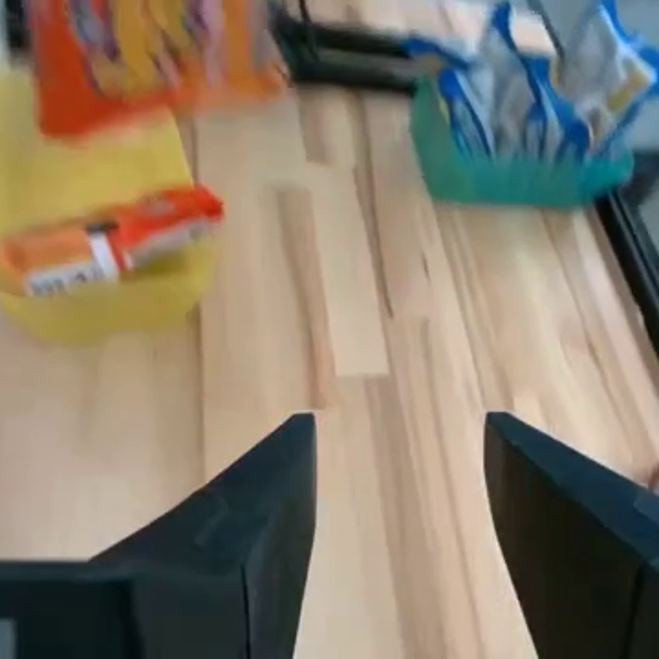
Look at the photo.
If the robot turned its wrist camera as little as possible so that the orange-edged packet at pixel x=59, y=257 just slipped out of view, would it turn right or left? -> Right
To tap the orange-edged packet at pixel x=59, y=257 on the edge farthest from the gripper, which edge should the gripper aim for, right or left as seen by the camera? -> Left
